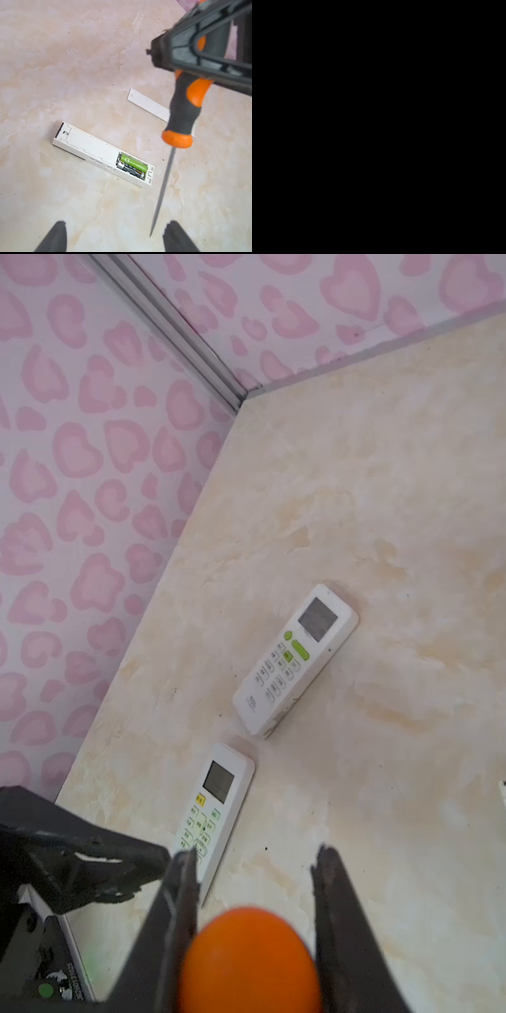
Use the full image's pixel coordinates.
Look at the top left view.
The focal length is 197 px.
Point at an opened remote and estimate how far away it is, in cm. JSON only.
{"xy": [85, 143], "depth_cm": 27.4}
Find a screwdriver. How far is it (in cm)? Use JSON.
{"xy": [182, 110], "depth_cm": 11.6}
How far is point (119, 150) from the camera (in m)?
0.289
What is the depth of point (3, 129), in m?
0.267
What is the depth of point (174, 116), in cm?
12.0
